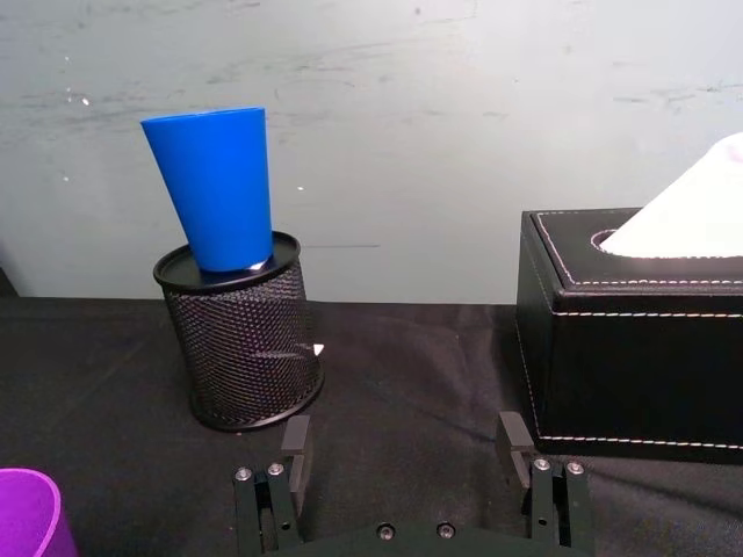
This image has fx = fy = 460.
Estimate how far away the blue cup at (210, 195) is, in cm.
23.9
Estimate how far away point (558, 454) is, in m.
0.24
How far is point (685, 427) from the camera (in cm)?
22.0
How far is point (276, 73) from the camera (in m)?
0.60
